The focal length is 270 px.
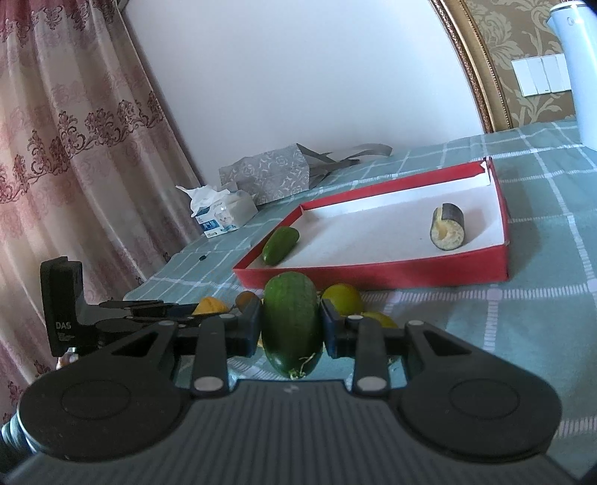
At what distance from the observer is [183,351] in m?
0.08

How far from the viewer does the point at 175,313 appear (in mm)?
303

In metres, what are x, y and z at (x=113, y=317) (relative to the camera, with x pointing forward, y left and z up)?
(0.234, 0.179, -0.082)

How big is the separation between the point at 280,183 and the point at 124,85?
3.461 ft

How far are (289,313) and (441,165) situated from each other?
45.7cm

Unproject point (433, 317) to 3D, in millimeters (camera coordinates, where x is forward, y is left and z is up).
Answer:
(186, -110, -62)

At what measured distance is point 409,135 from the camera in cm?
73.9

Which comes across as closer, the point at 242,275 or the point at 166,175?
the point at 242,275

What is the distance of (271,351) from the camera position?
0.11m

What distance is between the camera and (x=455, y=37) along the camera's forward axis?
0.43 meters

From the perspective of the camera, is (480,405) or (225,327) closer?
(480,405)

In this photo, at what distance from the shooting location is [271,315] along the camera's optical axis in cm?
11.8

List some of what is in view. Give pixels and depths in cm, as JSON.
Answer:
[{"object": "large green fruit", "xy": [291, 325], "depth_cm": 11.1}]

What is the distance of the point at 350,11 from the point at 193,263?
822 millimetres

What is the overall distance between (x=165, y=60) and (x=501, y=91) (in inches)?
54.33

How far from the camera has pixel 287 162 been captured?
2.172ft

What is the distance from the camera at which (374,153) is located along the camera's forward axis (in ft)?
2.17
